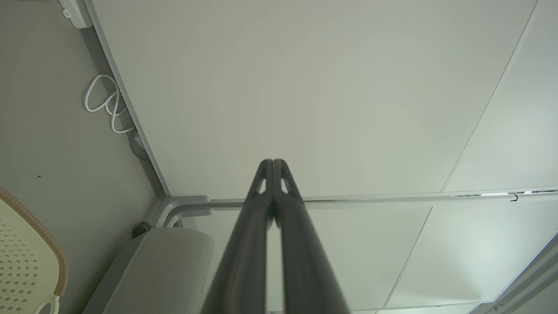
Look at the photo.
Is the point at (294, 146) less than 50 centimetres from the camera? Answer yes or no. Answer: No
Is the point at (422, 287) less than 57 centimetres from the camera? Answer yes or no. Answer: No
Is the point at (382, 72) less than 42 centimetres from the camera? Answer yes or no. Answer: No
Is the point at (481, 192) less than 40 centimetres from the camera? Answer yes or no. Answer: No
